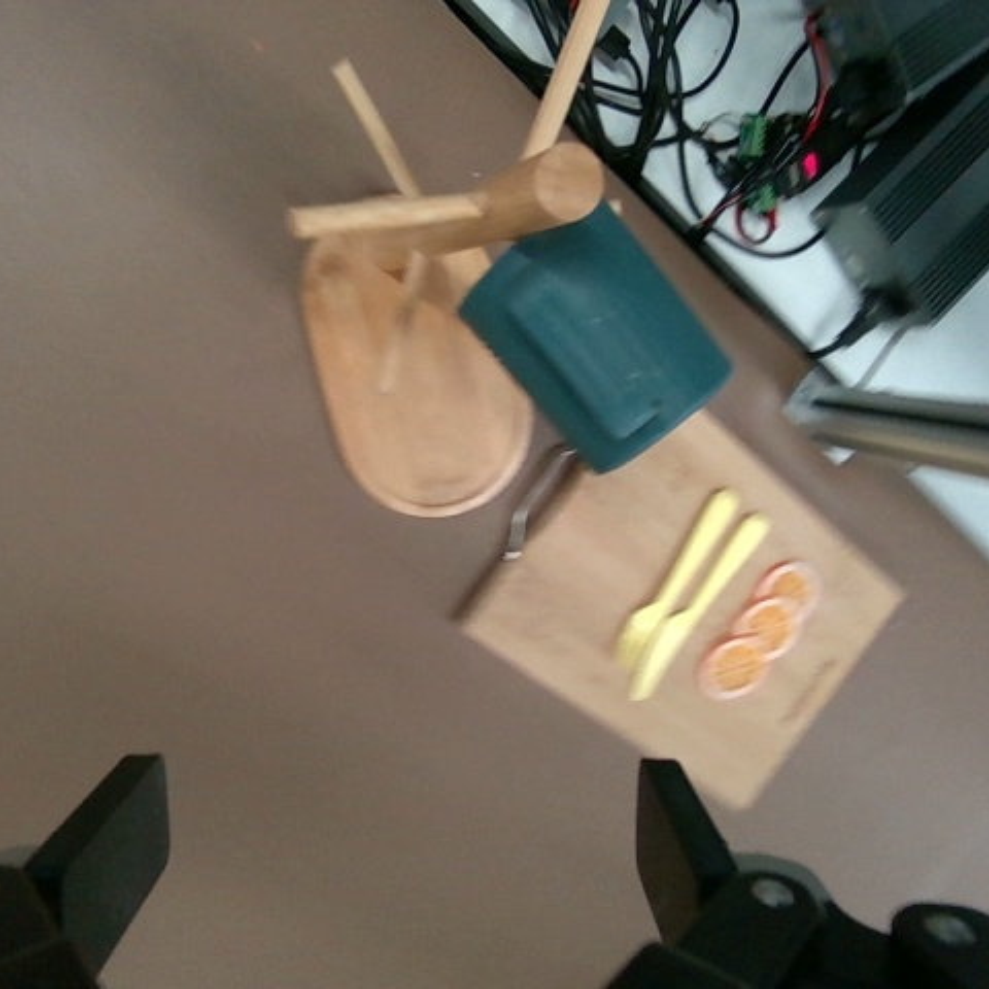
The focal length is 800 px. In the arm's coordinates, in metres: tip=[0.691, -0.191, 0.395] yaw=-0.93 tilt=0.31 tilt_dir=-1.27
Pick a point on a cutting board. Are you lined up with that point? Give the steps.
Cutting board: pixel (553, 608)
Spot straight below the gripper: (265, 491)
Offset right in the image ≈ 0.205 m
Offset up in the image ≈ -0.100 m
Image right, in the arm's axes = (cos(yaw), sin(yaw)) = (cos(-0.93), sin(-0.93)) = (0.598, -0.802)
Image up, in the arm's axes = (-sin(yaw), cos(yaw)) = (0.802, 0.598)
Move = offset right * image right + offset up * image up = 0.205 * (0.598, -0.802) + (-0.100) * (0.802, 0.598) = (0.042, -0.224) m
Goal = tip + move = (0.691, -0.191) + (0.042, -0.224) = (0.733, -0.415) m
Distance to move = sqrt(0.042^2 + (-0.224)^2) = 0.228 m
Lined up (within 0.02 m)? 0.228 >= 0.02, so no
